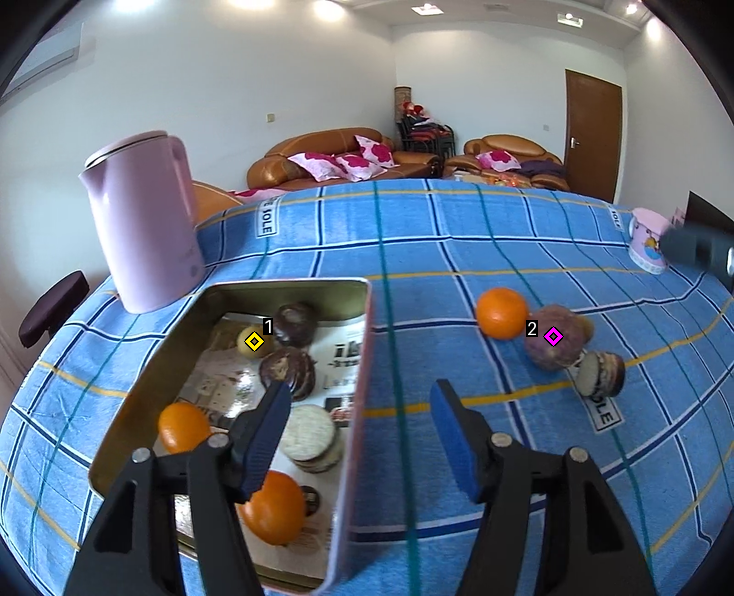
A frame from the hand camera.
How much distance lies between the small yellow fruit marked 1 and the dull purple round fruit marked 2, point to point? 21.7 centimeters.
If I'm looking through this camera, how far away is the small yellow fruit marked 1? 20.3 centimeters.
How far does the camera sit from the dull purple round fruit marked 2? 15.7 centimeters.
